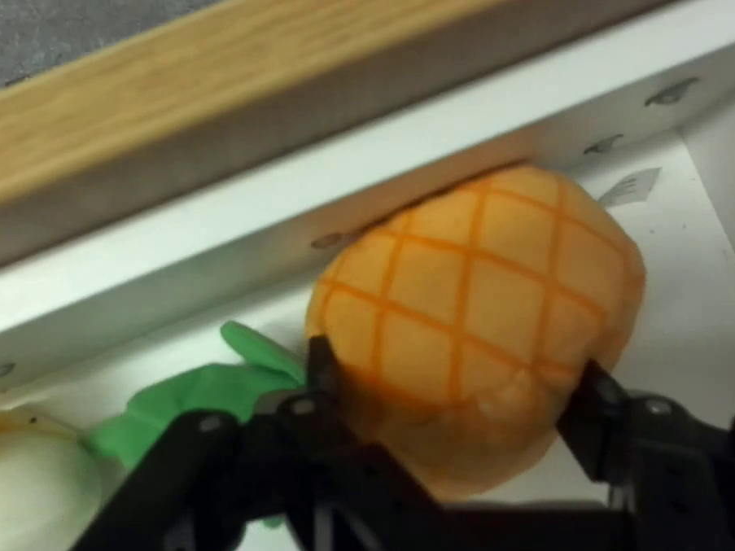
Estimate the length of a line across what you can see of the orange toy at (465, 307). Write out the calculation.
True span ≈ 6.5 cm
Edges: (371, 230), (570, 393)
Apparent span = √((570 - 371)² + (393 - 230)²) = 257 px
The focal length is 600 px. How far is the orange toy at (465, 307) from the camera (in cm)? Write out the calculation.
Distance = focal length × true span / apparent span = 600 × 6.5 / 257 = 15.2 cm
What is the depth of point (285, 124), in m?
0.113
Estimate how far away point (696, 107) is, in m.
0.185
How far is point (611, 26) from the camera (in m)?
0.126
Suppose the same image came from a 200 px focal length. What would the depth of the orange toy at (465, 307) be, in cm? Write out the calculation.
Distance = focal length × true span / apparent span = 200 × 6.5 / 257 = 5.1 cm
